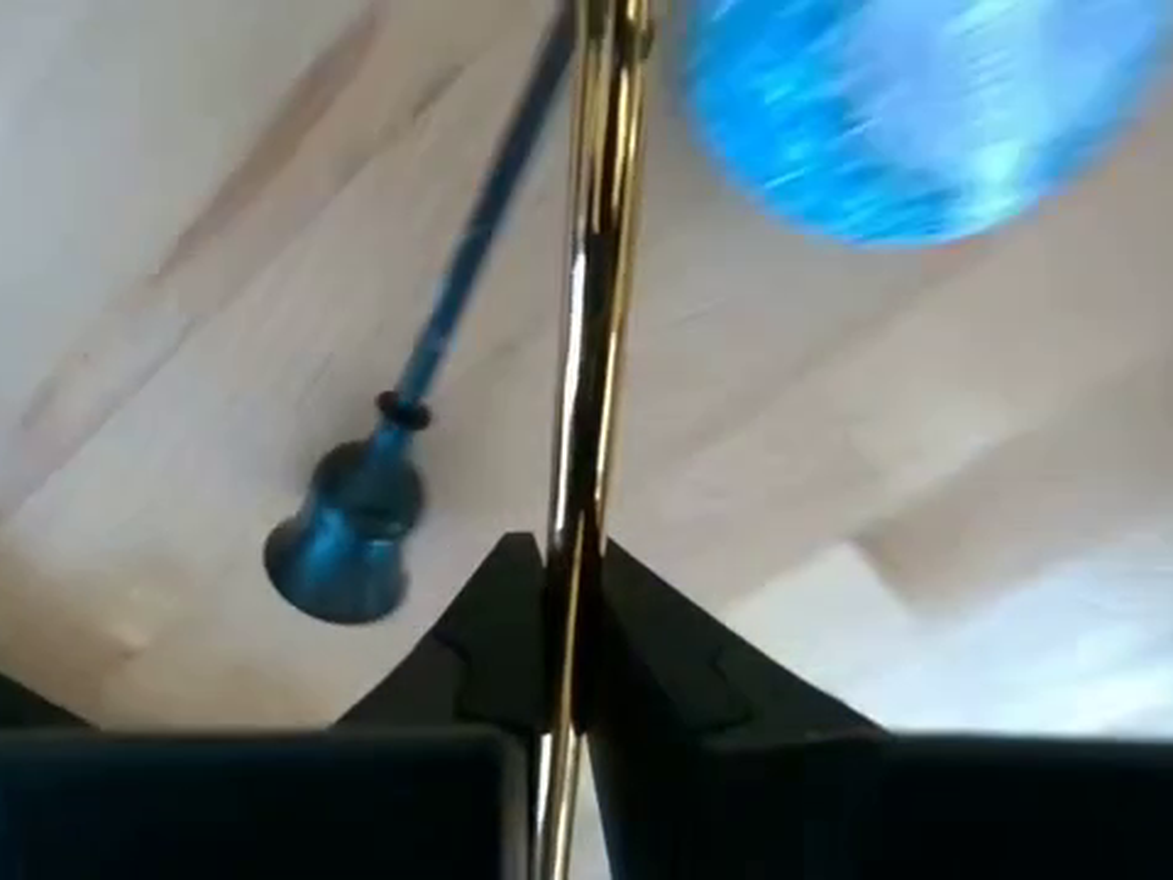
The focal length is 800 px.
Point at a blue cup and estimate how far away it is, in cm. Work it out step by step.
Position in the image: (922, 111)
Edge pixels: (695, 122), (1122, 122)
Apparent span = 1122 − 695 = 427 px
Physical span ≈ 5.9 cm
Depth = focal length × physical span / apparent span = 800 × 5.9 / 427 = 11.1 cm
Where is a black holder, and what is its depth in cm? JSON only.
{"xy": [350, 531], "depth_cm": 16.7}
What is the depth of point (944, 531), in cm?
19.7
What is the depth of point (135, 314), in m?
0.16
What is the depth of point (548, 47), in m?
0.14
